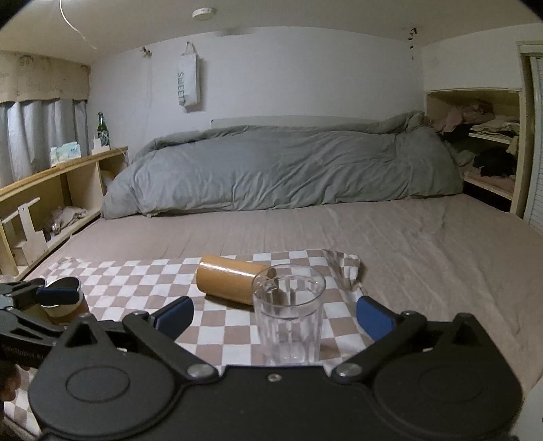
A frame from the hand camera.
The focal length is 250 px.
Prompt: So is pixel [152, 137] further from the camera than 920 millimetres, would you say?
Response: yes

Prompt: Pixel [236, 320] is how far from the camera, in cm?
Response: about 37.4 centimetres

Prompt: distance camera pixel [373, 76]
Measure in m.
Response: about 1.238 metres

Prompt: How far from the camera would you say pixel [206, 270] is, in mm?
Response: about 401 millimetres

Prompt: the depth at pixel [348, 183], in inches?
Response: about 43.5 inches

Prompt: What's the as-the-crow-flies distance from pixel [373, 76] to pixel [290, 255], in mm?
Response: about 1349 millimetres

